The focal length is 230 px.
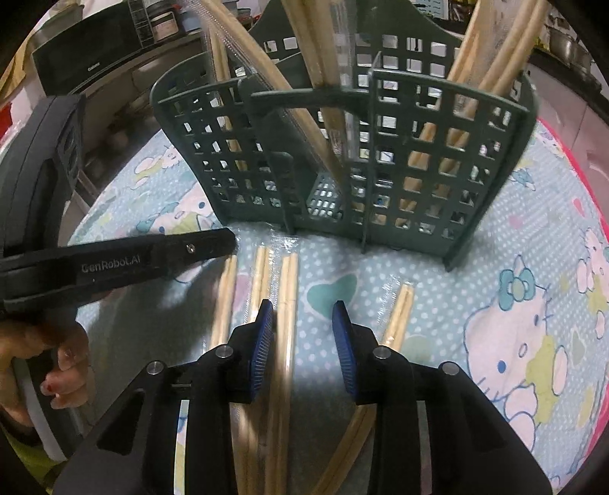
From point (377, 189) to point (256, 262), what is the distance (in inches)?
3.36

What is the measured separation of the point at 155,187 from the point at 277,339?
8.86 inches

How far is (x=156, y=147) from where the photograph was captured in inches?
11.84

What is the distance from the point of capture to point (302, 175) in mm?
121

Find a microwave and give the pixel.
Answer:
[88, 65]

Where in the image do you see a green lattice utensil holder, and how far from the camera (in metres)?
(430,152), 0.076 metres

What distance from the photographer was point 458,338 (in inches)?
3.96

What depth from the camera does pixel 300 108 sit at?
8.3 centimetres

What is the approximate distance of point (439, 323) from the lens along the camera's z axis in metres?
0.108

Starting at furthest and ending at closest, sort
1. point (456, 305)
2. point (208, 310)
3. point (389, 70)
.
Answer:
point (208, 310) > point (456, 305) > point (389, 70)

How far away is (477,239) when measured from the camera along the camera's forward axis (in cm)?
12.9

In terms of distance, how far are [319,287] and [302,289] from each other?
0.033ft

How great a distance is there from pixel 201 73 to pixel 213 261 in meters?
0.131

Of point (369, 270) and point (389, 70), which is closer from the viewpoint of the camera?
point (389, 70)

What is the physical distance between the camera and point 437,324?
0.354 ft

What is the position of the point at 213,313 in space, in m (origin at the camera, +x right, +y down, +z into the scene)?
(-0.055, 0.039, 0.133)

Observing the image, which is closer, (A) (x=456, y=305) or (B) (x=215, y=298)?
(A) (x=456, y=305)

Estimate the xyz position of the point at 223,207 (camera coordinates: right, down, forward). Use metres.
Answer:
(-0.057, -0.031, 0.161)

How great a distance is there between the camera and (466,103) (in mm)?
52
